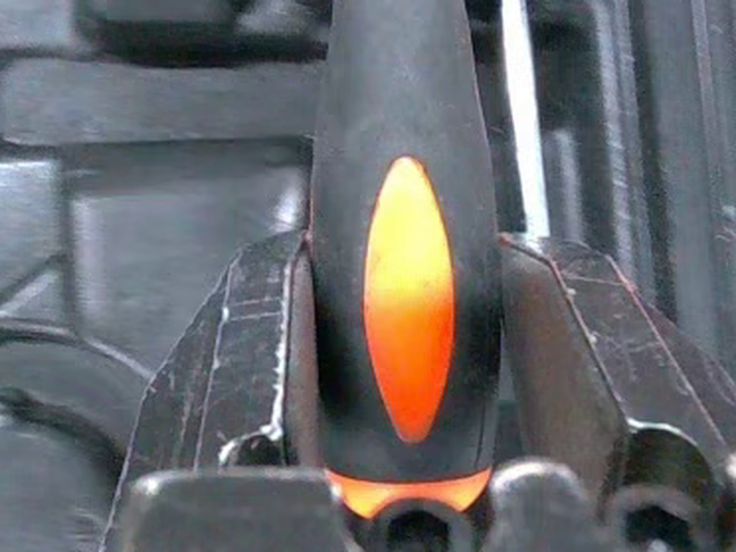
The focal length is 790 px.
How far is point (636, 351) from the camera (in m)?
0.068
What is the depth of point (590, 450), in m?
0.067
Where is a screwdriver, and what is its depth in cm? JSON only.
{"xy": [406, 183], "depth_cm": 8.6}
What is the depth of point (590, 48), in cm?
12.6
